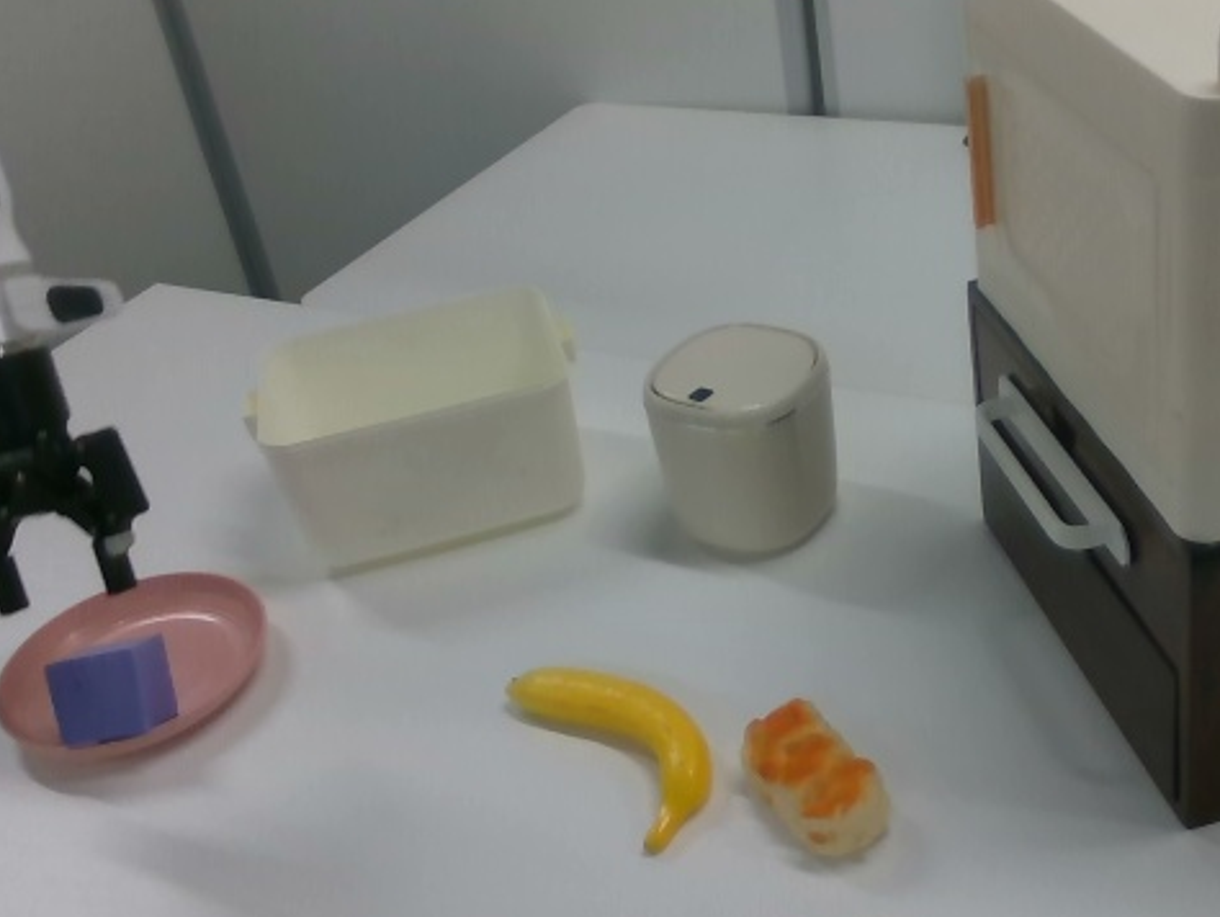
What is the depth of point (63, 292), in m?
0.996
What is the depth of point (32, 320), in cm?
98.5
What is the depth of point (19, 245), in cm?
99.7
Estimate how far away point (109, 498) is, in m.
0.989
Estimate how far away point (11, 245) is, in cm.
98.9
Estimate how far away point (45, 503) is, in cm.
99.9
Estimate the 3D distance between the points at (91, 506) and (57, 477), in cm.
2.9
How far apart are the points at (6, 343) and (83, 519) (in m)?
0.120
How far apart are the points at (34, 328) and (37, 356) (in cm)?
1.9
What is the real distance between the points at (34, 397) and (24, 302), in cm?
6.0
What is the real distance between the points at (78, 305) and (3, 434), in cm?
9.3
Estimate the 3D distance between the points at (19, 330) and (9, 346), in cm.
1.4
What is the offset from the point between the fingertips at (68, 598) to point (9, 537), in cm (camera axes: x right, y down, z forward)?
-4.5, -4.0, 1.2
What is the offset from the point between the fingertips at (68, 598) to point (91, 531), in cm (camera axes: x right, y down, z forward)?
3.0, -4.6, -3.4
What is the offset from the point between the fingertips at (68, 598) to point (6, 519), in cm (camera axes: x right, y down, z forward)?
-4.2, -5.3, 0.2
